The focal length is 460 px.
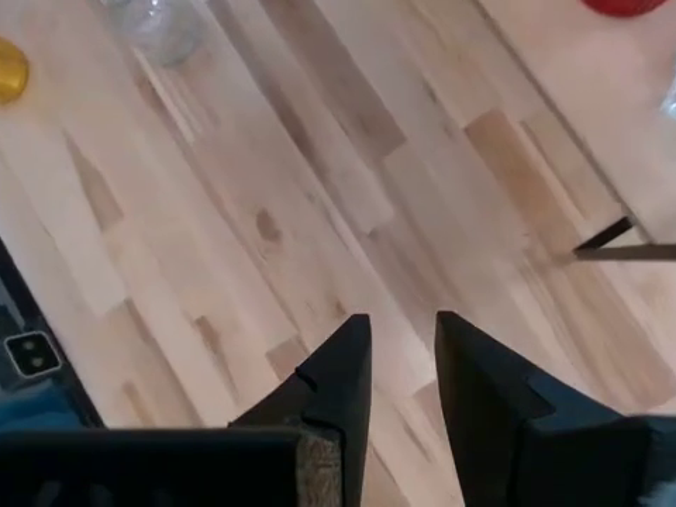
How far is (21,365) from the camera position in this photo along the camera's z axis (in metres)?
0.43

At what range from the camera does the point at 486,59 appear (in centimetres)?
39.9

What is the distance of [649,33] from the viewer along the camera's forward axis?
0.24 metres

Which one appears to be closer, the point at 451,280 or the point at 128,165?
the point at 451,280

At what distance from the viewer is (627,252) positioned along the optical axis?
280mm

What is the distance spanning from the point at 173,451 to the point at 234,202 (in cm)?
42.2

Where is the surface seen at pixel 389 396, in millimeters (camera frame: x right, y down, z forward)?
(47, 130, 413)

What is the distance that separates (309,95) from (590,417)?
1.355 feet

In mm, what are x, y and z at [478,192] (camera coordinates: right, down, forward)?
(124, -54, 399)

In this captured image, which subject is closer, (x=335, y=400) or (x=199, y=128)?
(x=335, y=400)

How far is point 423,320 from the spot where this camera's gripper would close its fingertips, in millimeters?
308

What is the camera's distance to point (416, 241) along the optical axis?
16.13 inches

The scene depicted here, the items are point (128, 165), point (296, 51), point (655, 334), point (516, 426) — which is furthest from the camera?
point (128, 165)

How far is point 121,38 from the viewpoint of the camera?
1.542 feet

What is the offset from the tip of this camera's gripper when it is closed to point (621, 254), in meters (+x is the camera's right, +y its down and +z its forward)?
(0.171, -0.018, 0.182)

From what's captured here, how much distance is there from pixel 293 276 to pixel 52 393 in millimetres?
271

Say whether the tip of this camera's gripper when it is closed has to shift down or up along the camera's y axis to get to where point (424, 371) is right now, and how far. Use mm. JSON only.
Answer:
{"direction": "down", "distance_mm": 87}

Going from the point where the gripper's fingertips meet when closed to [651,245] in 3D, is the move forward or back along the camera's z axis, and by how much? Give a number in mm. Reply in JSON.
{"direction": "forward", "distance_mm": 137}

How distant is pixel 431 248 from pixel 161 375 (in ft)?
0.95

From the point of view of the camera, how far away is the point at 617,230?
1.229ft

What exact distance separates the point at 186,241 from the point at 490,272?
289mm

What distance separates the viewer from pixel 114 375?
467 millimetres

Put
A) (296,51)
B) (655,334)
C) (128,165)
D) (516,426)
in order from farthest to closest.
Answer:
(128,165), (296,51), (655,334), (516,426)

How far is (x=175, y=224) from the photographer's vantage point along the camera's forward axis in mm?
455

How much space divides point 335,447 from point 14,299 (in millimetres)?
540

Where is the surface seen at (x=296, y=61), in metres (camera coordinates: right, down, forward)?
(-0.039, -0.181, 0.433)
